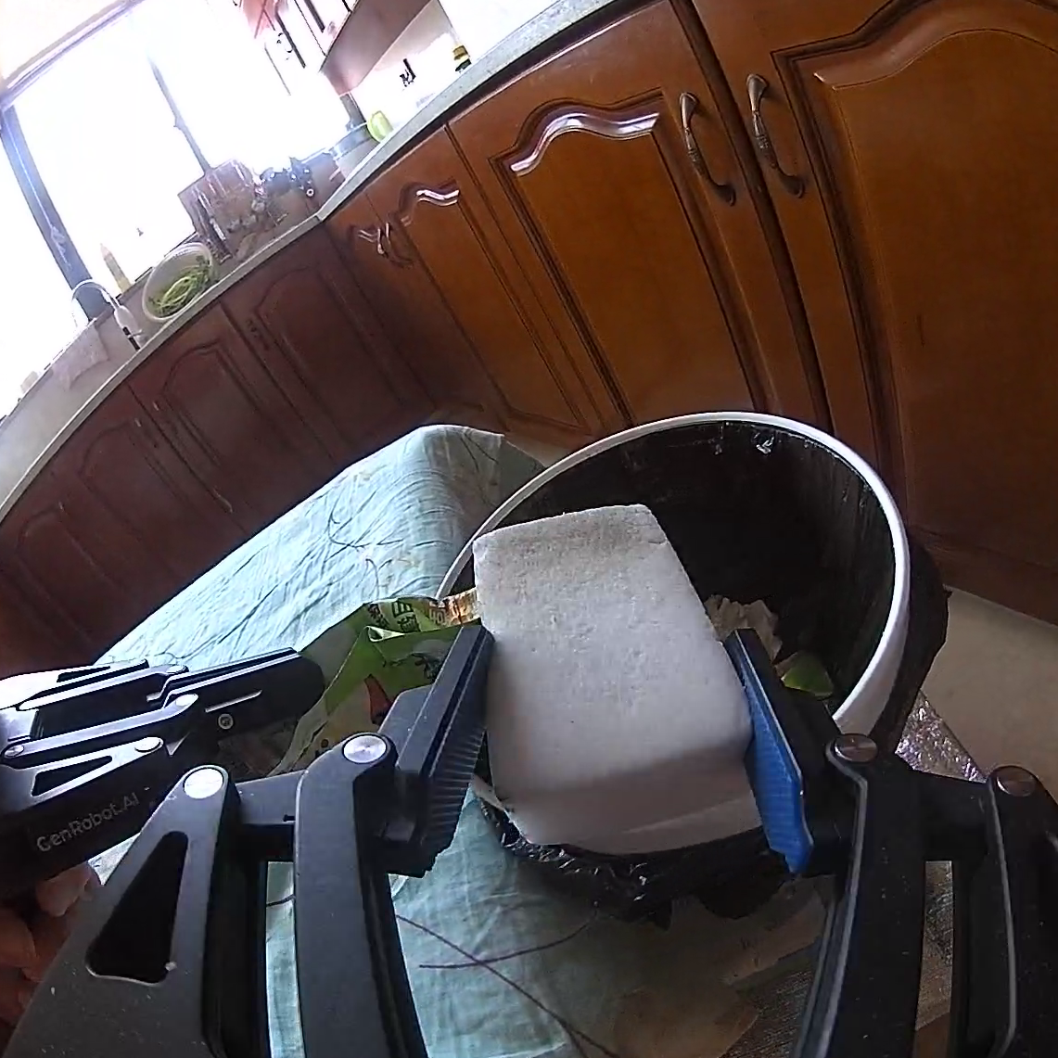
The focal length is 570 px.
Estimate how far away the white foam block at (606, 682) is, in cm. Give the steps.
Actual span ≈ 4.7 cm
Opposite edges: (489, 694), (734, 670)
Span in the image = √((734 - 489)² + (694 - 670)²) = 246 px
Distance = focal length × actual span / span in the image = 570 × 4.7 / 246 = 10.9 cm
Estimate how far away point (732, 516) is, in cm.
28.8
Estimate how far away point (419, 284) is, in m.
1.12
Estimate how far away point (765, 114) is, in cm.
37.1
